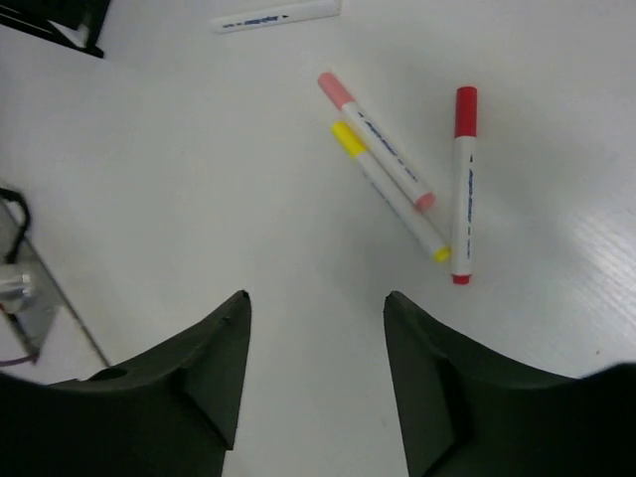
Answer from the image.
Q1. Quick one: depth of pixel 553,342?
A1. 231 mm

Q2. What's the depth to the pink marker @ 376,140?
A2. 270 mm

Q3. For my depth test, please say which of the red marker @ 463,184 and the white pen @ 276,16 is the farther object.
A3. The white pen

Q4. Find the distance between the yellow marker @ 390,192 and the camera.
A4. 267 mm

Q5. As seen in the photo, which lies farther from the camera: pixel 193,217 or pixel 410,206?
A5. Pixel 193,217

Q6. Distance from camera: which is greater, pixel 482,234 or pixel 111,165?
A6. Pixel 111,165

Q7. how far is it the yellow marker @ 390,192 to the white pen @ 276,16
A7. 168 mm

